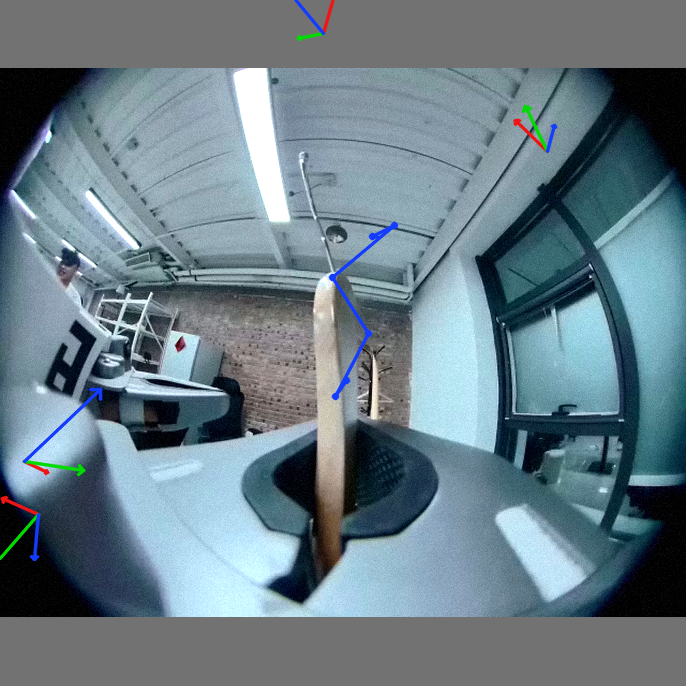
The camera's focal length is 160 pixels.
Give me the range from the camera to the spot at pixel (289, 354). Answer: 6.6 ft
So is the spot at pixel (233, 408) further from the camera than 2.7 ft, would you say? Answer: Yes
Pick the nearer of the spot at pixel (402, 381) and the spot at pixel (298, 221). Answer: The spot at pixel (298, 221)
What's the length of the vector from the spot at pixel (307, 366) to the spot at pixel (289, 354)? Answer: 0.9 ft
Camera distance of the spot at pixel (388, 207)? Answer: 4.2 ft
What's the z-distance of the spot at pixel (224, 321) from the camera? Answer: 6.8 ft
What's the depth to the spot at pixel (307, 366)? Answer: 6.5 ft
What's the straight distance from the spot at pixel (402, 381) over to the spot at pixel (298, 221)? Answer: 7.5 ft
